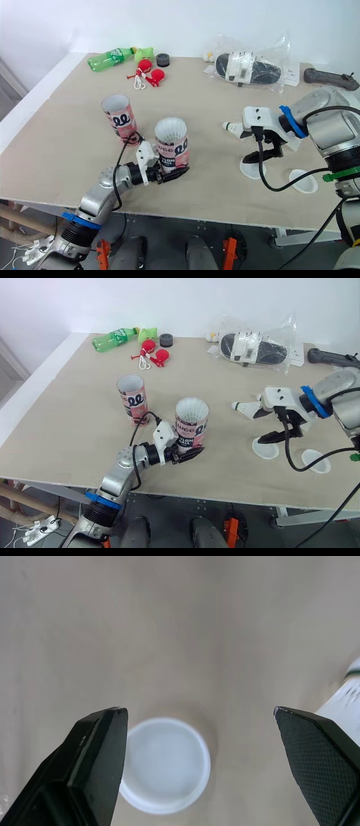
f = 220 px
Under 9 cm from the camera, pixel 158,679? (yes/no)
No

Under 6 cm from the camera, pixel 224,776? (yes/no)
No

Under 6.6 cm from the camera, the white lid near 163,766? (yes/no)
No

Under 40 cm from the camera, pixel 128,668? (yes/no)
Yes

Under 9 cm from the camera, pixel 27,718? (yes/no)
No

